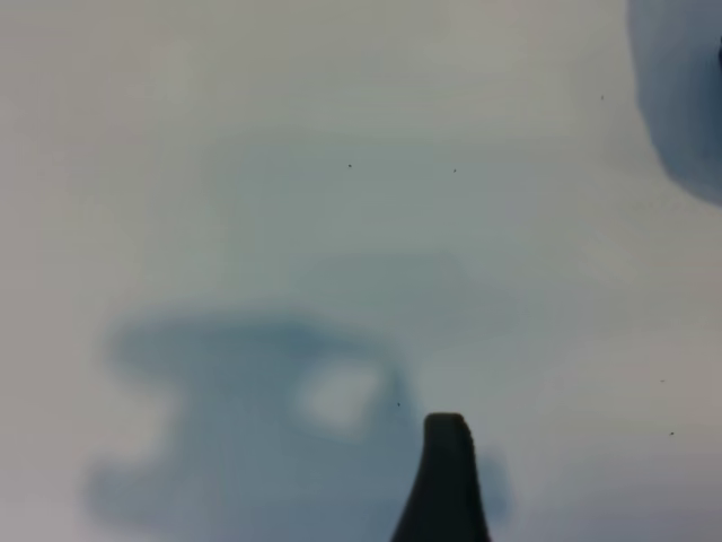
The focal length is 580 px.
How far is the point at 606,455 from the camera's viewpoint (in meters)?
0.286

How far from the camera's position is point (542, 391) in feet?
0.983

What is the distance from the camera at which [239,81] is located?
1.126 ft

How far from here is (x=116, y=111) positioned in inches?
13.23

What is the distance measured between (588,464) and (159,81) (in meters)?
0.311

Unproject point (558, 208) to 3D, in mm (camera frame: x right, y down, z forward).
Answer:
(109, -27, 333)

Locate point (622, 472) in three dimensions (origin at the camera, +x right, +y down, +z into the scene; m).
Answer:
(0.122, 0.104, 0.282)

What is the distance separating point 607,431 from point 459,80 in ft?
0.688

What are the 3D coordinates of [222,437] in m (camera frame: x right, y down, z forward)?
(-0.071, 0.089, 0.286)

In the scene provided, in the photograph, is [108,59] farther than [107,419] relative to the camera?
Yes

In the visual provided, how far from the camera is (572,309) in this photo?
0.320 meters

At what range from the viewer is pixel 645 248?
13.19 inches

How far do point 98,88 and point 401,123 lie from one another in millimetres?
177

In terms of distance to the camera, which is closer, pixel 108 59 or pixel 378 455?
pixel 378 455

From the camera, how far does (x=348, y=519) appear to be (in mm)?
272

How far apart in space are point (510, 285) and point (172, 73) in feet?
0.757

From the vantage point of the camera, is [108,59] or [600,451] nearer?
[600,451]

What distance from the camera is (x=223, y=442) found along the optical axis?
0.285m

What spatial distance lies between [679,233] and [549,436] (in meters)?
0.144

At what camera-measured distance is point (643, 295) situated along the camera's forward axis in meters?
0.324
